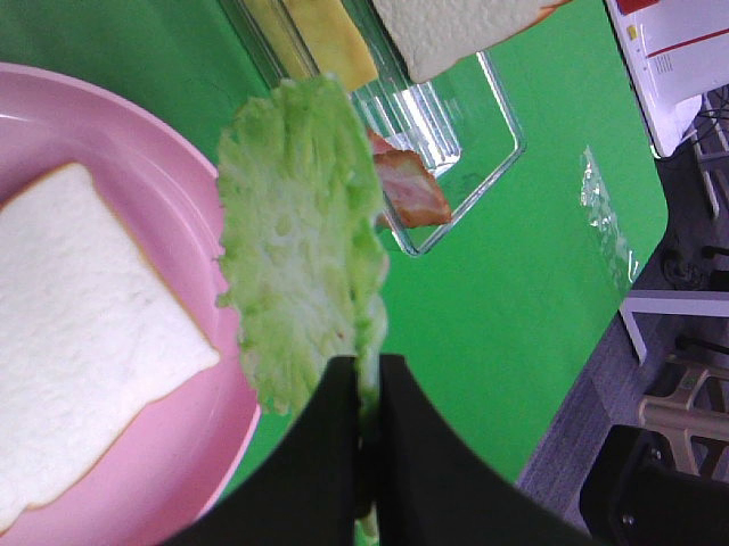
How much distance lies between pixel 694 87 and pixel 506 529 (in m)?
1.847

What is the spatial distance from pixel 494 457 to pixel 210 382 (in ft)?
0.823

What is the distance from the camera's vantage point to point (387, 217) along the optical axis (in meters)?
0.303

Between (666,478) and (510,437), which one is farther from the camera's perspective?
(666,478)

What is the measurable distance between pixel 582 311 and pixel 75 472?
1.404ft

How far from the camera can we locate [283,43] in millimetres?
287

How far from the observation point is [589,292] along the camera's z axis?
1.708 ft

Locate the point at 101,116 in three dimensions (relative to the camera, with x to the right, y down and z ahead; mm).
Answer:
(-108, -55, 236)

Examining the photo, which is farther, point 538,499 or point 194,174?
point 538,499

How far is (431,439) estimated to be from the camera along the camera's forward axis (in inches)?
3.30

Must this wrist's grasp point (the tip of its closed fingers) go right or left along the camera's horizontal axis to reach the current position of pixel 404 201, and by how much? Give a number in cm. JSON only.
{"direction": "right", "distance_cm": 2.2}

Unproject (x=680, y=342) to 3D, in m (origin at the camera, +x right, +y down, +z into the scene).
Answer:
(1.248, 0.373, 2.225)

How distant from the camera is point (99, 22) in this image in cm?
26.0

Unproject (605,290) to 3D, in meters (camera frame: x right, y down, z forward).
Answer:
(0.231, 0.041, 0.538)

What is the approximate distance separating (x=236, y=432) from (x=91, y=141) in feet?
0.474

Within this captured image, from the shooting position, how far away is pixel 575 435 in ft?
5.703

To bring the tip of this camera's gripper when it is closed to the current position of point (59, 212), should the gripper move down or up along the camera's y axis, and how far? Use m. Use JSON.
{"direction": "up", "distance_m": 0.046}

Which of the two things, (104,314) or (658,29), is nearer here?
(104,314)

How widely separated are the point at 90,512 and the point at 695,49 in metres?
1.783

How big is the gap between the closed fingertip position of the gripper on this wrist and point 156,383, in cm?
15.0

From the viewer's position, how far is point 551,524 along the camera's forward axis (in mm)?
62

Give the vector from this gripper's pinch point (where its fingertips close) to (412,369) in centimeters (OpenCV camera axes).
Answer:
(3.4, 4.9, 25.5)

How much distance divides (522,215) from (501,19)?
18.3 cm

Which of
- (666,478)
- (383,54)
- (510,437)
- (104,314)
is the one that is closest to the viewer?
(104,314)

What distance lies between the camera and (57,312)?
0.217 m

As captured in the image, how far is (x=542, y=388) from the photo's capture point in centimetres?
46.8

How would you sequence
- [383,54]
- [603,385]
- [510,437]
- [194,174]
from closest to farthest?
[194,174]
[383,54]
[510,437]
[603,385]
